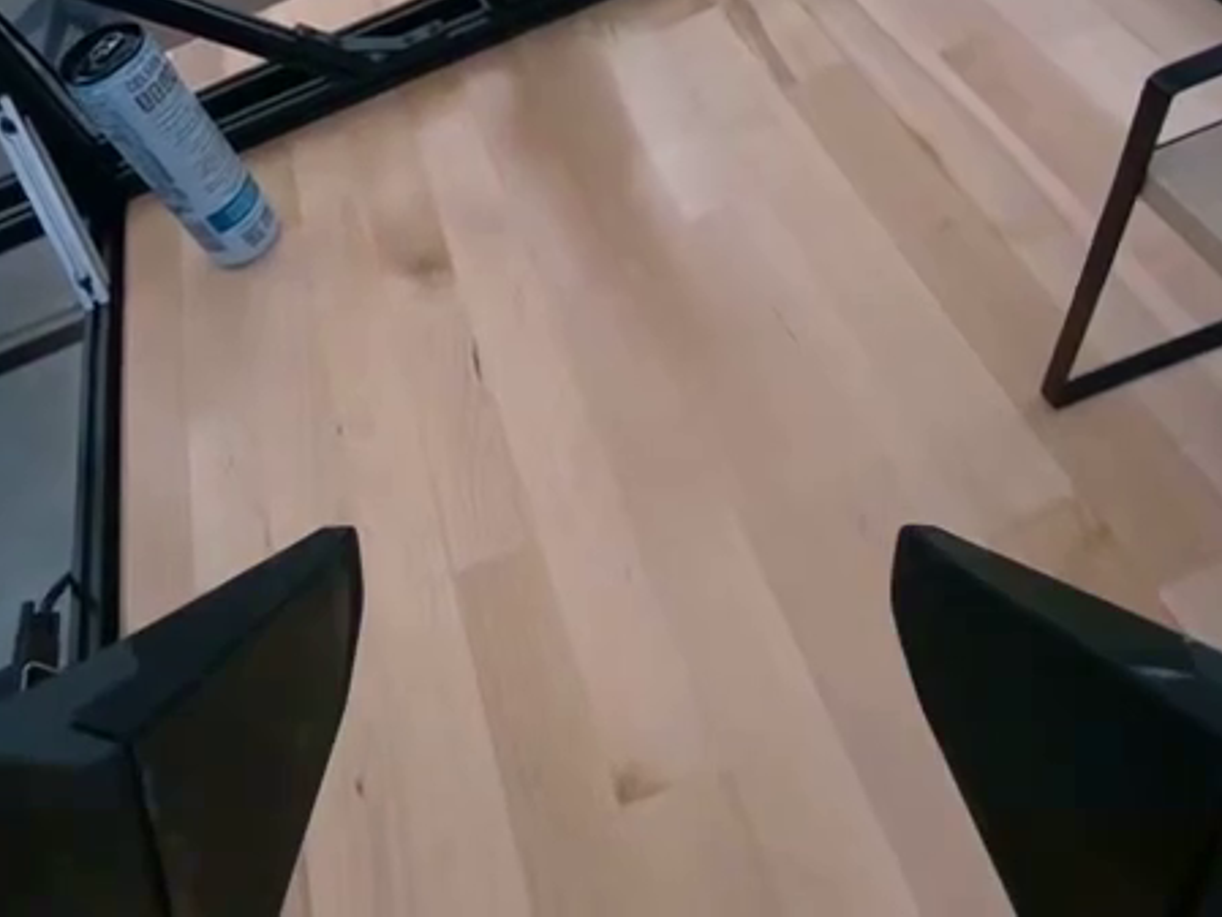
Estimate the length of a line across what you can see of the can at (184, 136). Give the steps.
Physical span ≈ 5.4 cm
Endpoints: (137, 171), (210, 118)
Span in pixels = √((210 − 137)² + (171 − 118)²) = 90 px
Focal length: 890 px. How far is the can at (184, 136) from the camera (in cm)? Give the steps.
Depth = focal length × physical span / span in pixels = 890 × 5.4 / 90 = 53.4 cm
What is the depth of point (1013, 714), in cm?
8.4
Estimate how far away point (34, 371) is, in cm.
188.2
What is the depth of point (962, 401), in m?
0.424
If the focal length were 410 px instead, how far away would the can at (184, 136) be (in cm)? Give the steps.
Depth = focal length × physical span / span in pixels = 410 × 5.4 / 90 = 24.6 cm
